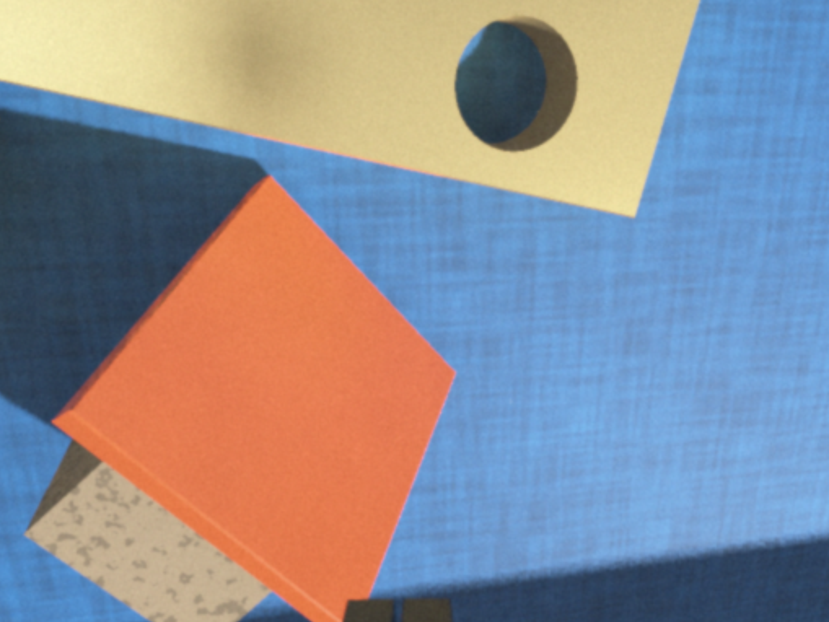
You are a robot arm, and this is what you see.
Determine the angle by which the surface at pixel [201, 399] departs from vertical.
37°
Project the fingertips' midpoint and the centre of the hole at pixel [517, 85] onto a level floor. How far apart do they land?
8.9 centimeters
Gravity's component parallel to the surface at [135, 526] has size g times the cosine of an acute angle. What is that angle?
90°
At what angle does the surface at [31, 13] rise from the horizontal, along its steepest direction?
0°
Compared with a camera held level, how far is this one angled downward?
71°
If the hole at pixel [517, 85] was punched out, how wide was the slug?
3.2 centimeters
